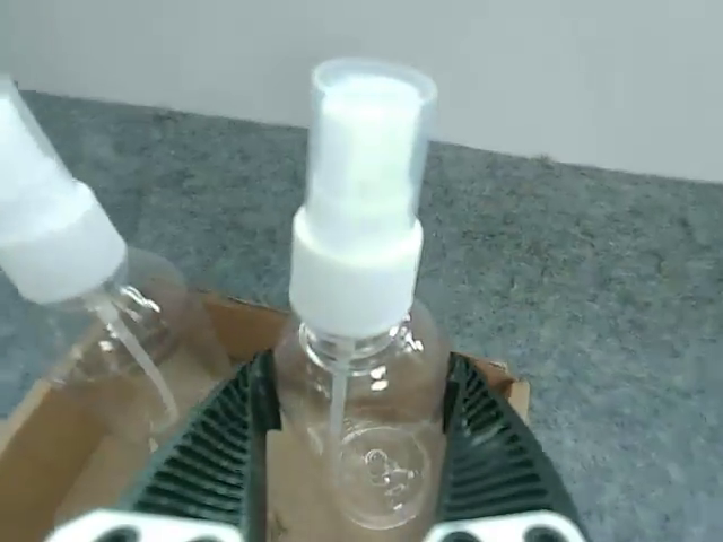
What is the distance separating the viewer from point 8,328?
0.229 meters

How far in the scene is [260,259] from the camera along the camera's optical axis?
252mm

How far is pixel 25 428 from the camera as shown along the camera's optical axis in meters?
0.159

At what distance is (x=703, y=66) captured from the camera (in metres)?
0.240

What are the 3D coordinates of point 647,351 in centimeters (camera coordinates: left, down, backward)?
(-11.6, 3.4, -21.7)

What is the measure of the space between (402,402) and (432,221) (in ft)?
0.549

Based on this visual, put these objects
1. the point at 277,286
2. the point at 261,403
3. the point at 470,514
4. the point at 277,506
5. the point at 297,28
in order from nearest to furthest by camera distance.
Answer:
the point at 470,514
the point at 261,403
the point at 277,506
the point at 277,286
the point at 297,28

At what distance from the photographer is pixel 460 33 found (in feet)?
0.840

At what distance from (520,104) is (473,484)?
238 mm

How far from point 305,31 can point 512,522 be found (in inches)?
10.45

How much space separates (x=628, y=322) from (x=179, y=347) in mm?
188

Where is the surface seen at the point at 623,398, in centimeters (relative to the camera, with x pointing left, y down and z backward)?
(-10.0, 5.1, -20.5)

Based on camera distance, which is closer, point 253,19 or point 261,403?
point 261,403

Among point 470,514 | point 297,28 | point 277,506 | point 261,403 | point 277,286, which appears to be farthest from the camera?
point 297,28

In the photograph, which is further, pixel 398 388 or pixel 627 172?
pixel 627 172

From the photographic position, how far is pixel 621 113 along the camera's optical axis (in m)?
0.267

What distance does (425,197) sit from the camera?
0.277 meters

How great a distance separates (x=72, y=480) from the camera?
183 millimetres

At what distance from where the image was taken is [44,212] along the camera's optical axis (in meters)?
0.099

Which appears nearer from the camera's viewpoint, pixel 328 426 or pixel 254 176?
pixel 328 426

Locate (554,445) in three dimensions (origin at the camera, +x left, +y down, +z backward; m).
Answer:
(-0.068, 0.066, -0.193)

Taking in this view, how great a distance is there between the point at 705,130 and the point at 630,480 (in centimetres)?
18.5

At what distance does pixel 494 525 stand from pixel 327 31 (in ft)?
0.855
